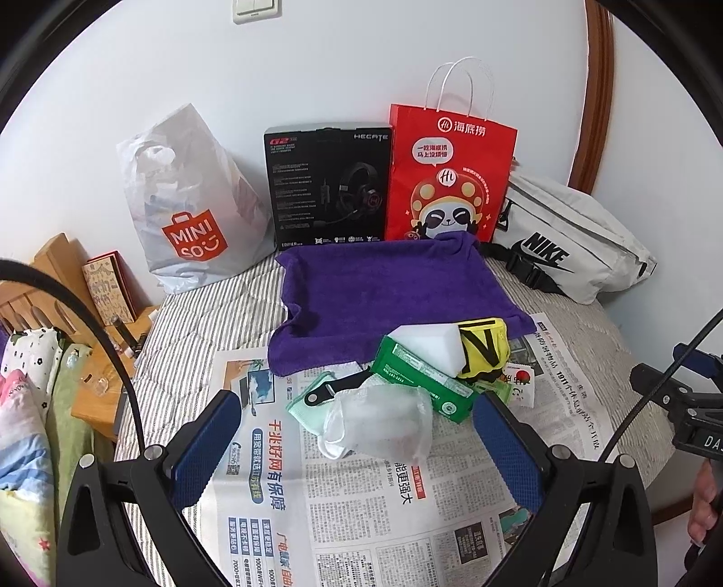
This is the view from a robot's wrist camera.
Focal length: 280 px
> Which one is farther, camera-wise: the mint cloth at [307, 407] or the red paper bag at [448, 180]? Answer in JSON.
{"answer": "red paper bag"}
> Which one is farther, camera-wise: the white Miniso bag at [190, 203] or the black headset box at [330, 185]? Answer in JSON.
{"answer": "black headset box"}
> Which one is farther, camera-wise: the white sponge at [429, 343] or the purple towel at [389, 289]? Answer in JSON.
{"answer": "purple towel"}
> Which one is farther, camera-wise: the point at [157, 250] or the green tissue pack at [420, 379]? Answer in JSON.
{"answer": "point at [157, 250]"}
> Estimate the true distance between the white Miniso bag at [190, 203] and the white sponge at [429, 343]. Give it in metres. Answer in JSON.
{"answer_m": 0.359}
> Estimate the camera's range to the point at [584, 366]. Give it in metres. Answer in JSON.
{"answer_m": 0.338}
